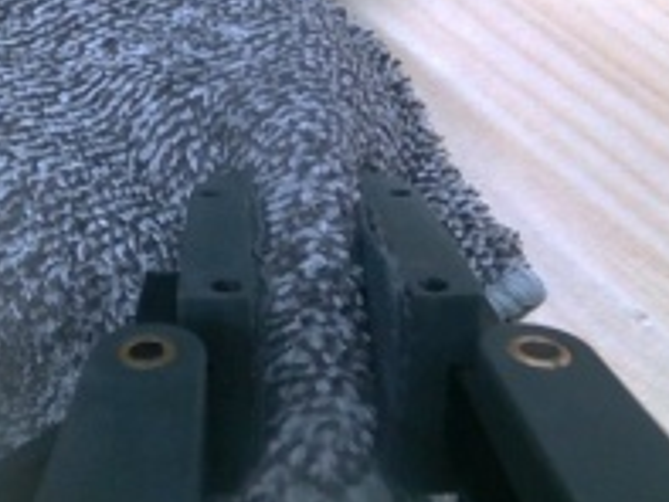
Question: is the folded grey terry cloth near (28, 174) further away than 6 centimeters from cam
Answer: Yes

Question: I want to know how far the folded grey terry cloth near (28, 174) is from the point at (273, 493). Give it in cm. Digits only.
Answer: 4.7

Question: Taking 3 centimeters as the threshold, is the point at (324, 422) beyond it from the camera?
Answer: Yes

Question: the point at (276, 232) further than 10 centimeters from cam
Answer: No

Question: Depth to the point at (273, 493), please. Give it in cm. Digits only.
Answer: 7.0

Question: In this picture, how far from the camera is the point at (188, 317)? Give it in cm. Digits only.
Answer: 6.9

Question: What distance separates the point at (480, 500) from the camera? Give it in cm. Digits only.
Answer: 7.1

